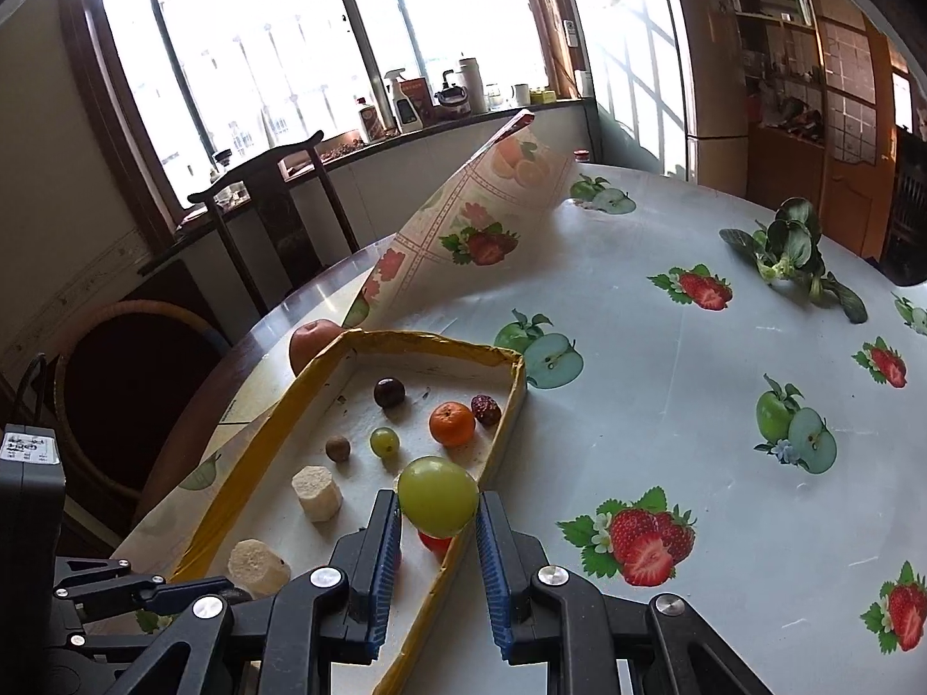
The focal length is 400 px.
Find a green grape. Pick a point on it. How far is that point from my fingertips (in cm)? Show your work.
Where the fingertips would meet: at (437, 509), depth ≈ 12.9 cm
Green grape: at (437, 496), depth ≈ 11.0 cm
Forward = object depth - fingertip depth = 11.0 - 12.9 = -1.9 cm
Right of the fingertips ≈ 0.0 cm
Down from the fingertips ≈ -1.0 cm
Total distance = √(forward² + right² + down²) = √((-1.9)² + 0.0² + (-1.0)²) = 2.1 cm
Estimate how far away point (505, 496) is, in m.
0.276
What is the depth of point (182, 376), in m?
1.207
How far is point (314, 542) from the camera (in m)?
0.281
